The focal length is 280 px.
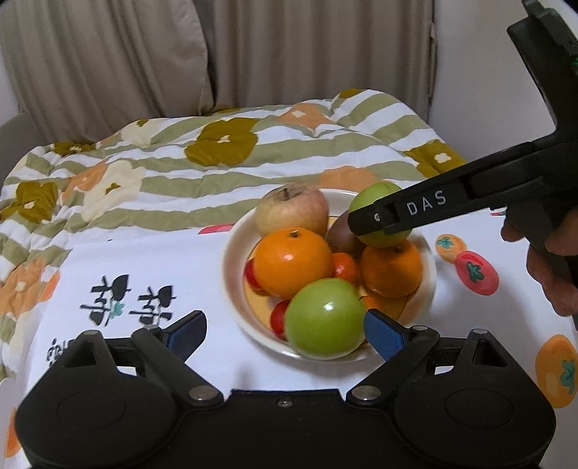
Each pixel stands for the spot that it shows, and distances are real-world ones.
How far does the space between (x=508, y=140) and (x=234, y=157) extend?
3.061 feet

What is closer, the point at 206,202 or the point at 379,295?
the point at 379,295

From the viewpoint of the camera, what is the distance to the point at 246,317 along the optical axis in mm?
208

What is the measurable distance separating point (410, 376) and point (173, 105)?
1.28m

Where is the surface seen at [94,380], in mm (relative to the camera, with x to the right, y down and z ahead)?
(-53, 39, 53)

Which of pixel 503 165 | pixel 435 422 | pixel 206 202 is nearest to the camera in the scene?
pixel 435 422

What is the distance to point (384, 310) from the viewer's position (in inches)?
8.81

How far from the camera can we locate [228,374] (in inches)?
7.88

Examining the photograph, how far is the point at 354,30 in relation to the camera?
0.95 meters

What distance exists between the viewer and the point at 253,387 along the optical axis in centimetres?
19.2

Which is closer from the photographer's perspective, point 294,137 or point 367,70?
point 294,137

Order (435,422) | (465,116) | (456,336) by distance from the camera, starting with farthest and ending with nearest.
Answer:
1. (465,116)
2. (456,336)
3. (435,422)

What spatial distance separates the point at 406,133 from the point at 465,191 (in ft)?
2.94

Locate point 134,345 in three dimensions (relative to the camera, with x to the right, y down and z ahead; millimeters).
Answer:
(-55, 39, 81)

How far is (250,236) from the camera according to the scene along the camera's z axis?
286mm

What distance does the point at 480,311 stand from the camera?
0.725 ft

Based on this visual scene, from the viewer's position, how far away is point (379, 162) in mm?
700

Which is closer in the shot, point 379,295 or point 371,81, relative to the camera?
point 379,295

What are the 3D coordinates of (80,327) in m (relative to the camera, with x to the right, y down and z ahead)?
(-0.233, 0.099, 0.229)

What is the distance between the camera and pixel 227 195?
0.68 m

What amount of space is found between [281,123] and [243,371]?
0.77 m

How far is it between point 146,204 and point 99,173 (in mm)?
341

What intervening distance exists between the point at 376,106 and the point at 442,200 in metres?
0.96
